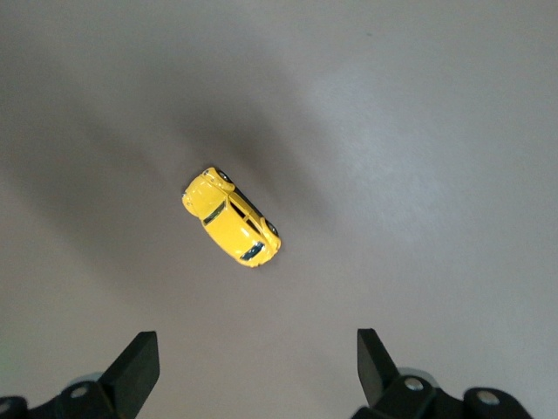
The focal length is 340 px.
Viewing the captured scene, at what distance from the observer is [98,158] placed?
32.4 centimetres

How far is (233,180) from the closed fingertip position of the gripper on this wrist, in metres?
0.18

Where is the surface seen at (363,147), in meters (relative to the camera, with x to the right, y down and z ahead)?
(0.073, -0.056, 0.300)

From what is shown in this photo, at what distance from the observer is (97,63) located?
30.2 centimetres

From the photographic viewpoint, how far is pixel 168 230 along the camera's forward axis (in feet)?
1.10

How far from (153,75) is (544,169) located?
354 millimetres

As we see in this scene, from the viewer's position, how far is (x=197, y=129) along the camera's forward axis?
311 mm

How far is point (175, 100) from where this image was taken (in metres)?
0.31

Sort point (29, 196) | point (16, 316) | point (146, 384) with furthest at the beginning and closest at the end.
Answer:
point (16, 316), point (29, 196), point (146, 384)

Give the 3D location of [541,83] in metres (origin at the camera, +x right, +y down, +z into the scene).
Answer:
(0.214, -0.105, 0.275)

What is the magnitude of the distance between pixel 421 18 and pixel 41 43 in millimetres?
332

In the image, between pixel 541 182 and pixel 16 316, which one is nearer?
pixel 541 182

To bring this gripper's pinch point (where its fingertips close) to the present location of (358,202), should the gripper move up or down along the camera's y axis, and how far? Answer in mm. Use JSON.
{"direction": "up", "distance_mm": 67}

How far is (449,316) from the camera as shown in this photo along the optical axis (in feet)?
1.08

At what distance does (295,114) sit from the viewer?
30.0 cm

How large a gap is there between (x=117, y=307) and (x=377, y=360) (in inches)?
12.68

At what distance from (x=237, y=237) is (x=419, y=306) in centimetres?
19.1

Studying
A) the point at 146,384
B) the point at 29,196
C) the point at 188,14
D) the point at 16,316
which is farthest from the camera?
the point at 16,316

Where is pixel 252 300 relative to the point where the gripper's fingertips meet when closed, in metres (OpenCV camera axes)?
(-0.019, 0.032, 0.182)

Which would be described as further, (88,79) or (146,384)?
(88,79)

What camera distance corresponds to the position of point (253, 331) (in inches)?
13.92

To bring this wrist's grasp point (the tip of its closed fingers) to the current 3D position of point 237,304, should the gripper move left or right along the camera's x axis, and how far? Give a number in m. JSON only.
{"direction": "left", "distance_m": 0.034}

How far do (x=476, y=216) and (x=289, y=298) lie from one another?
0.627ft

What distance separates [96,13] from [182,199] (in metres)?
0.18

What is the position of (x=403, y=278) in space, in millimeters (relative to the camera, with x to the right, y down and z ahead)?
(118, 66, 325)

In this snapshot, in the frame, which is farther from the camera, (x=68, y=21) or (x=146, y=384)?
(x=68, y=21)

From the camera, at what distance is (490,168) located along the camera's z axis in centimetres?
29.4
